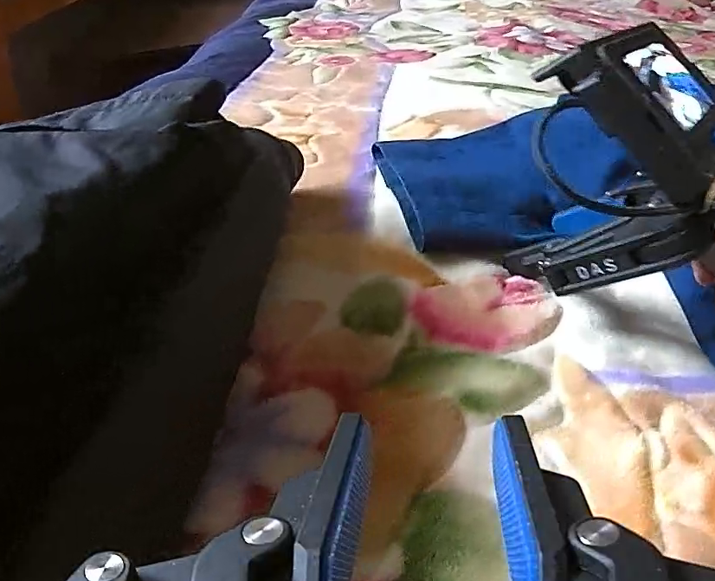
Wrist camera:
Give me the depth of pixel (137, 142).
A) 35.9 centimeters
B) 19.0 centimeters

B)

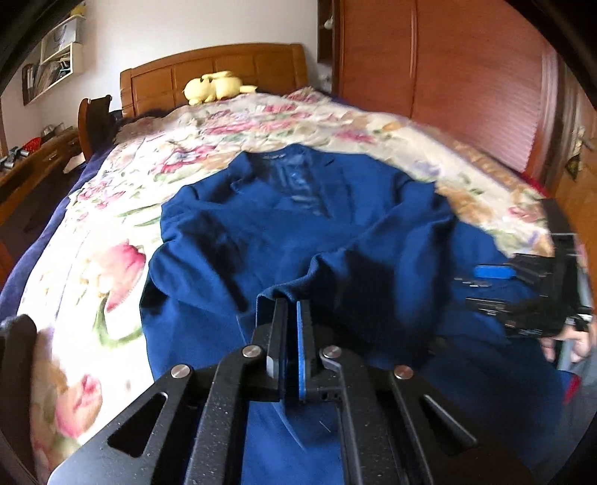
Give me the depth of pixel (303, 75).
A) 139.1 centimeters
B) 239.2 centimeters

A)

